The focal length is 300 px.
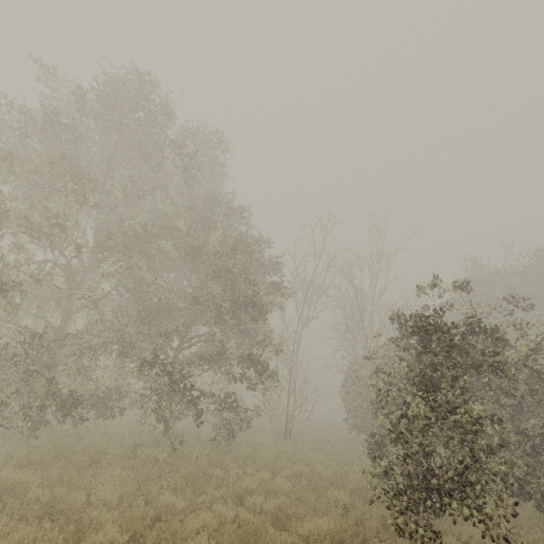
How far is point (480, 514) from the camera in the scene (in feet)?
17.1

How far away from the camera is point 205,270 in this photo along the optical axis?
1262 cm

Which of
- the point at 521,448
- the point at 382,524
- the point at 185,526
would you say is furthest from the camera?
the point at 521,448

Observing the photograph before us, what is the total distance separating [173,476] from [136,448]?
9.05ft

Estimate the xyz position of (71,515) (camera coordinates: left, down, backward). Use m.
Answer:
(3.78, 4.60, -5.74)

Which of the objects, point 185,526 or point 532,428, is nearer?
point 185,526

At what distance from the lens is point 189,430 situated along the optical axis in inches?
641

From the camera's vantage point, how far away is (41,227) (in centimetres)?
917

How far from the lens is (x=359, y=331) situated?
19.7 meters

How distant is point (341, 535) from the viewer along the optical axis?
5.93m

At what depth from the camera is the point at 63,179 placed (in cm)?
1017

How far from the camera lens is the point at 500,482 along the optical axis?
5.94 meters

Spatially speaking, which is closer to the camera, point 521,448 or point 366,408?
point 521,448

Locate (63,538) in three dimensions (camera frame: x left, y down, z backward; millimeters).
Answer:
(3731, 4770, -5439)

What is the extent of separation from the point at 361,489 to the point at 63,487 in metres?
8.25

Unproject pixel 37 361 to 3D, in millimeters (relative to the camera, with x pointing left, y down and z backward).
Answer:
(7952, 3054, -10373)

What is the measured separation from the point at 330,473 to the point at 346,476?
1516 mm

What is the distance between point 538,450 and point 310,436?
13.6 metres

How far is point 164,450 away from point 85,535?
526 cm

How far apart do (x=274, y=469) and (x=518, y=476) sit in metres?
7.15

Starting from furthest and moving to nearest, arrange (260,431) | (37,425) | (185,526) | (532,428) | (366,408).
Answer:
(260,431) > (366,408) > (37,425) > (532,428) > (185,526)

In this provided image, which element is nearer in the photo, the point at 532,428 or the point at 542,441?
the point at 542,441

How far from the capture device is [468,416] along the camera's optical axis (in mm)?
5578
